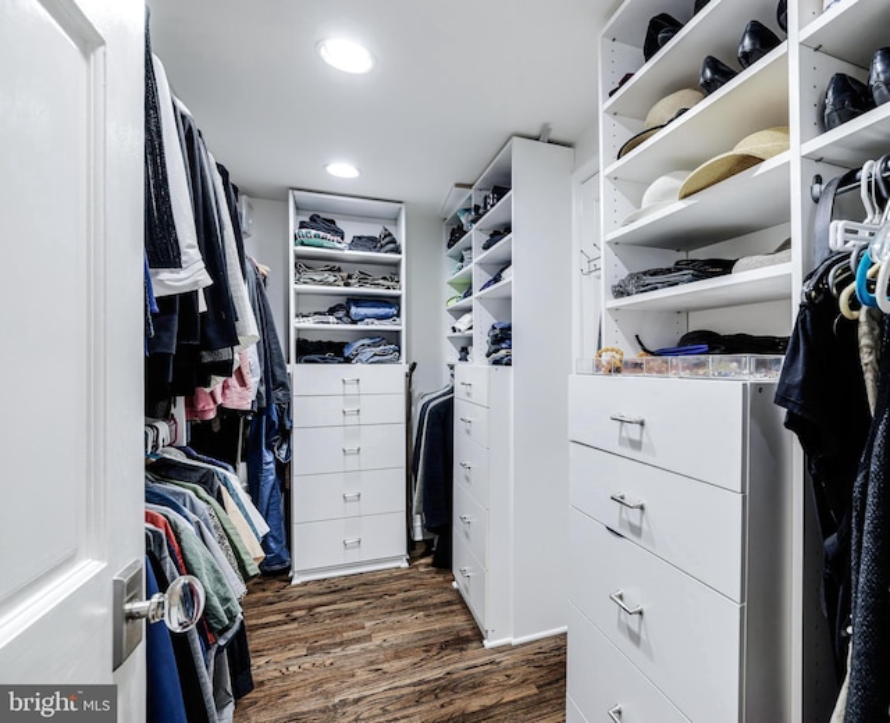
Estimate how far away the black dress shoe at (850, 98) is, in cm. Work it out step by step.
Opposite edges: (835, 72), (835, 128)
True size parallel to the image plane ≈ 9.6 cm
Size in the image = 128 − 72 = 56 px
Focal length ≈ 410 px
Distance from the camera = focal length × true size / size in the image = 410 × 9.6 / 56 = 70.3 cm
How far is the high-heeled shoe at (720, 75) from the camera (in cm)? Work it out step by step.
Opposite edges: (704, 93), (734, 69)
True size parallel to the image plane ≈ 9.1 cm
Size in the image = √((734 − 704)² + (93 − 69)²) = 38 px
Distance from the camera = focal length × true size / size in the image = 410 × 9.1 / 38 = 98.2 cm
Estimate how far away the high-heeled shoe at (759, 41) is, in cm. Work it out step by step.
Opposite edges: (738, 61), (775, 33)
True size parallel to the image plane ≈ 9.9 cm
Size in the image = √((775 − 738)² + (61 − 33)²) = 46 px
Distance from the camera = focal length × true size / size in the image = 410 × 9.9 / 46 = 88.2 cm
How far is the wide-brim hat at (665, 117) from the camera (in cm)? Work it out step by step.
Opposite edges: (616, 153), (702, 92)
True size parallel to the image plane ≈ 28.8 cm
Size in the image = √((702 − 616)² + (153 − 92)²) = 105 px
Distance from the camera = focal length × true size / size in the image = 410 × 28.8 / 105 = 112.5 cm
